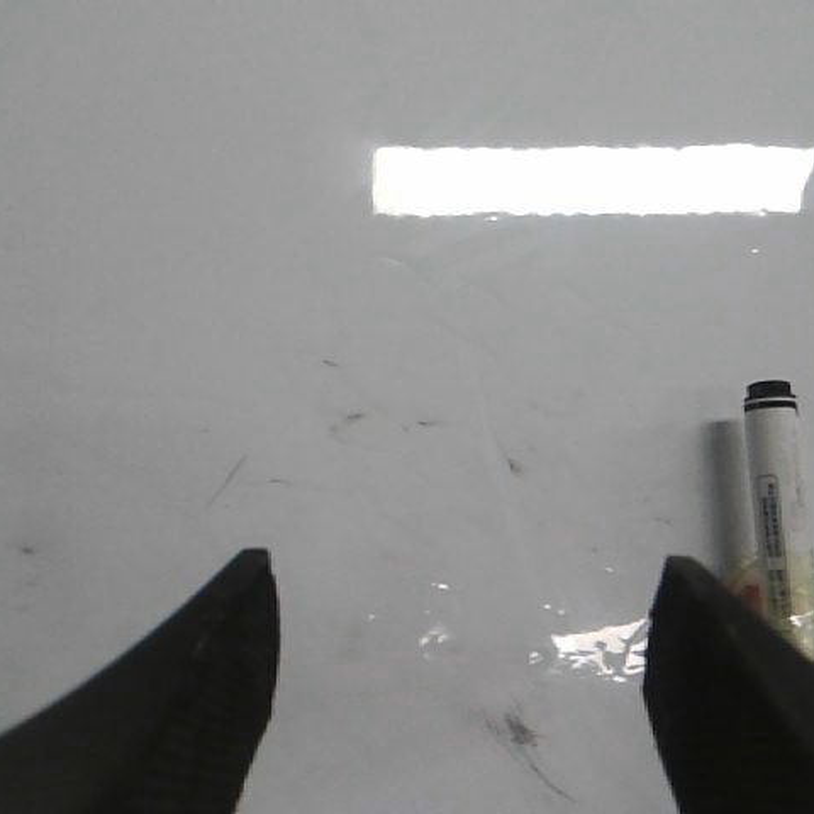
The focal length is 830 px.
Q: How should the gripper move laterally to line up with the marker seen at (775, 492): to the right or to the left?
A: right
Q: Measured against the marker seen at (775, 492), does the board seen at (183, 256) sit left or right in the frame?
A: left
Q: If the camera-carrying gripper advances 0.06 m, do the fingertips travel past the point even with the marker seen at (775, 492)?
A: no
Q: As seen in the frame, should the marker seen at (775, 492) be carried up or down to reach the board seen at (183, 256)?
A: up
